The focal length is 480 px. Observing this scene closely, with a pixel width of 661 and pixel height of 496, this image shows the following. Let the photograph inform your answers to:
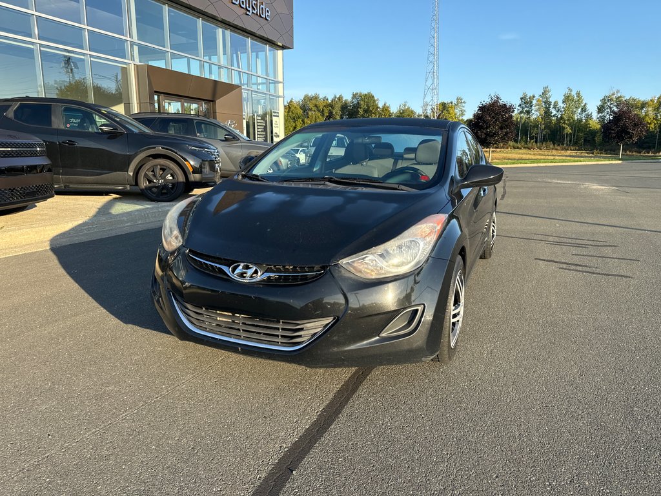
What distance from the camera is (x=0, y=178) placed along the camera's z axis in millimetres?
5789

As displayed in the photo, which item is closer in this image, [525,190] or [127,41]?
[525,190]

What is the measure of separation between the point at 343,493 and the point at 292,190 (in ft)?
6.52

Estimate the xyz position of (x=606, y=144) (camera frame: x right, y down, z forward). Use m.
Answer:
(41.16, -15.36, 71.12)

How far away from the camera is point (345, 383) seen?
9.18 feet

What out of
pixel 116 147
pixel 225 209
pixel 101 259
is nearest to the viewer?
pixel 225 209

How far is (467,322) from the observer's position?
147 inches

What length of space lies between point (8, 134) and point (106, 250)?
220cm

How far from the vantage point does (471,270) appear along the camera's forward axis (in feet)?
12.5

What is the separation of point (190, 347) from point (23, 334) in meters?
1.29

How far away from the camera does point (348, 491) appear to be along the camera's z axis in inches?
76.9

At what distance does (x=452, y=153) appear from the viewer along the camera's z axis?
369cm

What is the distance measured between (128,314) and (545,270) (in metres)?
4.27

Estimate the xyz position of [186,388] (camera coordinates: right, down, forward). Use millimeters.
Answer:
(-814, 796, 2703)

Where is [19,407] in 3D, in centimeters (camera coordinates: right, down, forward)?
(-164, 84, 251)

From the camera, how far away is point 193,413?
248 cm

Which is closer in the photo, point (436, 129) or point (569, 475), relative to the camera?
point (569, 475)

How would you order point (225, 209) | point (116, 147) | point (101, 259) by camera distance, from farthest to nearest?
point (116, 147) → point (101, 259) → point (225, 209)

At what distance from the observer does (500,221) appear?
855cm

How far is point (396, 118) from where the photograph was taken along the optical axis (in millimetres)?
4668

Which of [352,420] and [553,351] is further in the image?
[553,351]

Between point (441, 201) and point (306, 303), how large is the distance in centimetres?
122

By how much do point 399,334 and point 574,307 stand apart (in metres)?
2.37
